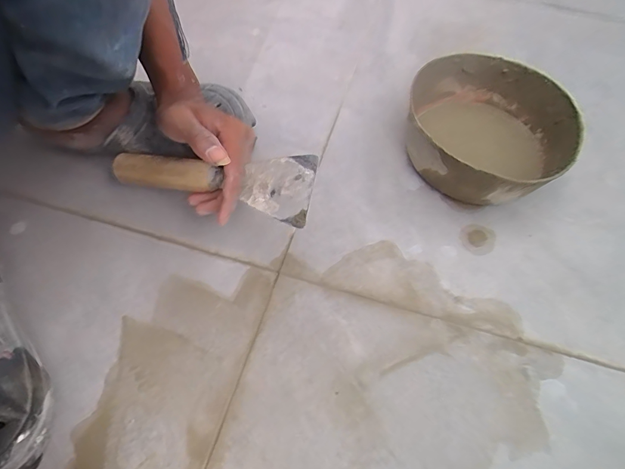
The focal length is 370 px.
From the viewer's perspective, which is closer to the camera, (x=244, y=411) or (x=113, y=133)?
(x=244, y=411)

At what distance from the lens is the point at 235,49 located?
53.2 cm

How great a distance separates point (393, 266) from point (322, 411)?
0.505ft

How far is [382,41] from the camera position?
559mm

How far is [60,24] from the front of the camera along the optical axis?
252 mm

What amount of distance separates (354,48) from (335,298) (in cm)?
37.9

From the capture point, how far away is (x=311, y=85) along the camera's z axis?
0.504m

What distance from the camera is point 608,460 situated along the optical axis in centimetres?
29.4

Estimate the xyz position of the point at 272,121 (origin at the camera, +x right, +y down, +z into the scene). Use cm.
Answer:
(-5.1, -14.6, 47.5)

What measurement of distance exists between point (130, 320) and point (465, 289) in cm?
32.2

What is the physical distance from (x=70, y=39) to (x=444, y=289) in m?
0.374

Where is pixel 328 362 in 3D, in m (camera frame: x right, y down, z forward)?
(0.014, 0.114, 0.327)

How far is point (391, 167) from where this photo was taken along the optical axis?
0.435m

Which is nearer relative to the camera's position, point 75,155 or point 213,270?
point 213,270

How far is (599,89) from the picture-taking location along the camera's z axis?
1.584 ft

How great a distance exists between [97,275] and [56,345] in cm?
6.9

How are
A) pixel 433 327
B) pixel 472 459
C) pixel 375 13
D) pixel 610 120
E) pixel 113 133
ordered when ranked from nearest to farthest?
1. pixel 472 459
2. pixel 433 327
3. pixel 113 133
4. pixel 610 120
5. pixel 375 13

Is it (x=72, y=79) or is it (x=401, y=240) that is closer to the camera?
(x=72, y=79)

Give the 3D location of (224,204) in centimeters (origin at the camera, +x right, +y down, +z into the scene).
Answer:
(-8.3, -2.8, 34.6)

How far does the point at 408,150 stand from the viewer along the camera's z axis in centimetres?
42.6

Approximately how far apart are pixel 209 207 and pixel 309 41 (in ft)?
1.095

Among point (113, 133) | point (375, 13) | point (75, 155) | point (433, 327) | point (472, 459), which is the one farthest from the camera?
point (375, 13)

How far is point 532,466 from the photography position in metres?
0.293
